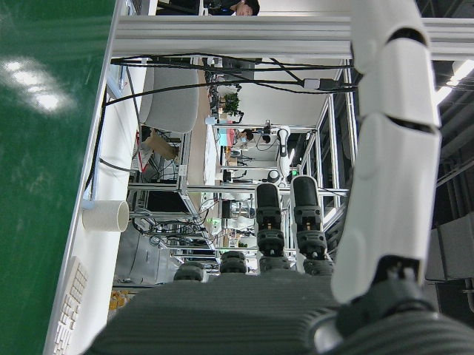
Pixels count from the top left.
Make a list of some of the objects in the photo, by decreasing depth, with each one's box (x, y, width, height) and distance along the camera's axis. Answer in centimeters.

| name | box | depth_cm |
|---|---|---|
| white paper roll | [82, 200, 47, 32] | 87.8 |
| white keyboard | [53, 257, 34, 98] | 81.5 |

